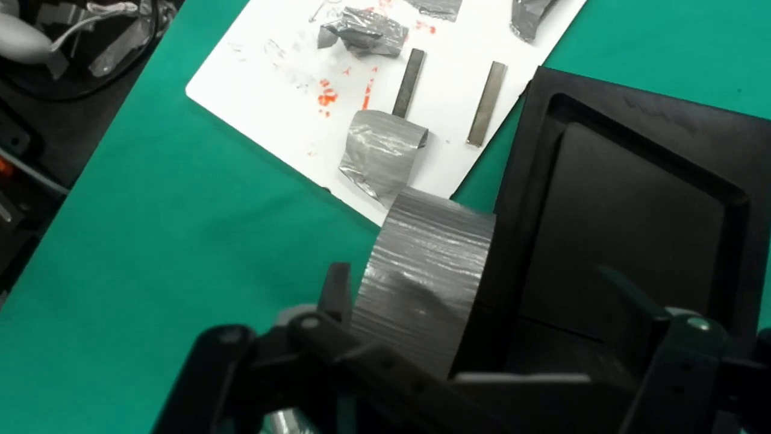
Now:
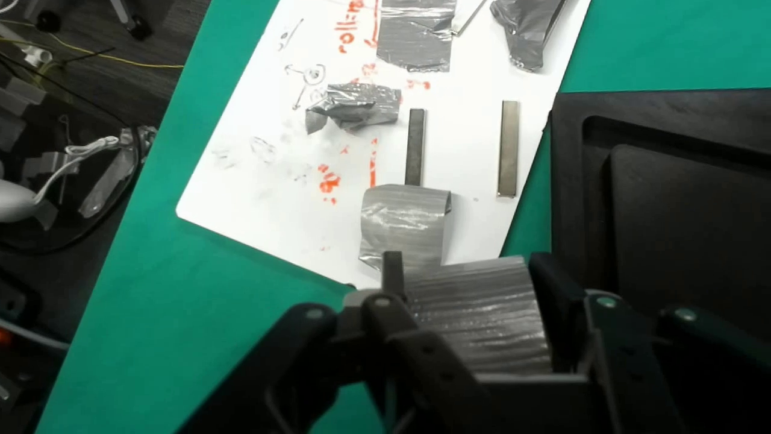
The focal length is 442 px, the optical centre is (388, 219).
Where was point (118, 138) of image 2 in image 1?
[137, 7]
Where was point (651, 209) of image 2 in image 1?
[582, 181]
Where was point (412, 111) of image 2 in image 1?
[413, 50]
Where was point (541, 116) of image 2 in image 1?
[521, 83]
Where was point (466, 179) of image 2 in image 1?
[444, 122]
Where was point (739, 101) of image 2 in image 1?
[679, 110]
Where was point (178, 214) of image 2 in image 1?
[187, 94]
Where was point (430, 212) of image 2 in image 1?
[406, 143]
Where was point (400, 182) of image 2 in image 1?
[388, 111]
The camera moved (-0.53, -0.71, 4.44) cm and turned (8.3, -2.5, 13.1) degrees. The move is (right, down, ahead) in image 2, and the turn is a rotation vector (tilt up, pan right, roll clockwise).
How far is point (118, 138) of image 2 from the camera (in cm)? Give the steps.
Match in image 1: (137, 7)
Lens distortion: small
Without the rotation = (137, 7) rotated by (-8.3, 2.5, -13.1) degrees = (141, 139)
Parallax in x = 141 − 118 = 23 px
Pixels from centre = 141 − 388 = -247 px
Depth = (focal length × move right − pixels from centre × move ahead) ÷ parallax = (442 × (-0.53) − (-247) × 4.44) ÷ 23 = (-234.26 − (-1096.68)) ÷ 23 = 862.42 ÷ 23 = 37.5 cm
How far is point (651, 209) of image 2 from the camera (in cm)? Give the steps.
Match in image 1: (582, 181)
Lens distortion: small
Without the rotation = (582, 181) rotated by (-8.3, 2.5, -13.1) degrees = (597, 199)
Parallax in x = 597 − 651 = -54 px
Pixels from centre = 597 − 388 = 209 px
Depth = (focal length × move right − pixels from centre × move ahead) ÷ parallax = (442 × (-0.53) − 209 × 4.44) ÷ (-54) = (-234.26 − 927.96) ÷ (-54) = -1162.22 ÷ (-54) = 21.5 cm
